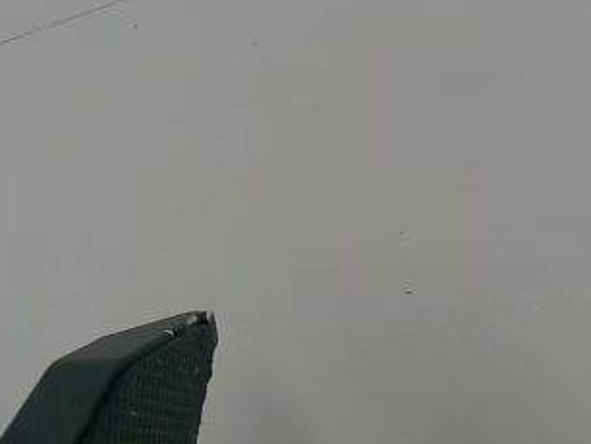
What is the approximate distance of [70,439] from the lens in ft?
0.220

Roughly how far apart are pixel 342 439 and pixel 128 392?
0.199 ft

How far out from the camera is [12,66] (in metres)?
0.214

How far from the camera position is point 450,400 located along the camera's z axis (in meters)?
0.133

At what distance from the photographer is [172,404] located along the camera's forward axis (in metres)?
0.088

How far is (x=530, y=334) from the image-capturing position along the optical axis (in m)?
0.140

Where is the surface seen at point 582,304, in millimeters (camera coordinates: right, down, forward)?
(57, 16, 144)

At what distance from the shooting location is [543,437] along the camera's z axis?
126 millimetres

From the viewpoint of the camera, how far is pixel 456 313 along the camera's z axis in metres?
0.145

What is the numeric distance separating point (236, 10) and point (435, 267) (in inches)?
4.16

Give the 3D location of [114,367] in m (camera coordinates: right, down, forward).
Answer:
(-0.017, 0.014, 0.077)

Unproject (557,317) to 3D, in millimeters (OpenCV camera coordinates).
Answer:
(51, 19, 143)

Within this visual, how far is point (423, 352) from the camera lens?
13.9 centimetres

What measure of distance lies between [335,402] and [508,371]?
3.3cm

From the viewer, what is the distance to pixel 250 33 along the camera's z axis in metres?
0.215

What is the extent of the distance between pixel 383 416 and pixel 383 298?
0.026 meters
